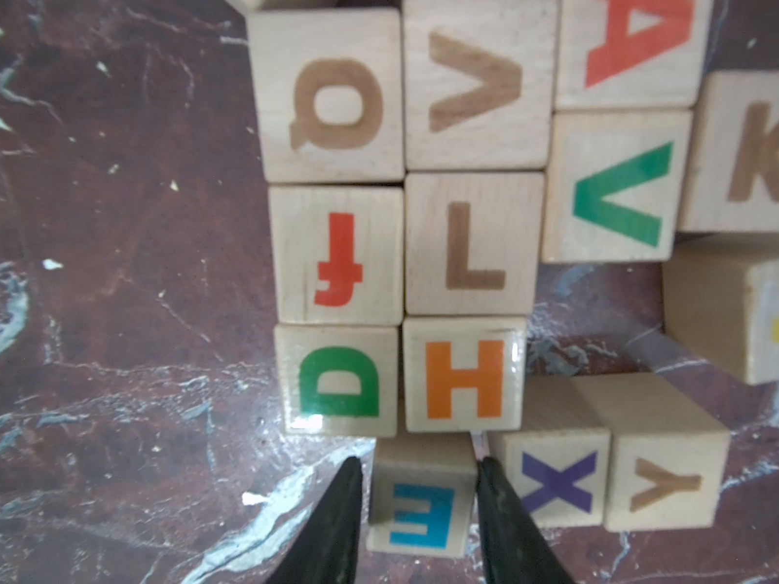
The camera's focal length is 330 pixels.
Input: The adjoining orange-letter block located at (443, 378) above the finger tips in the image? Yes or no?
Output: yes
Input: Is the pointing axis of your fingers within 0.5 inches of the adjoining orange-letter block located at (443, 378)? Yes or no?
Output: no
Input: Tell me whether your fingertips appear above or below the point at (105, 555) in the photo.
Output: above
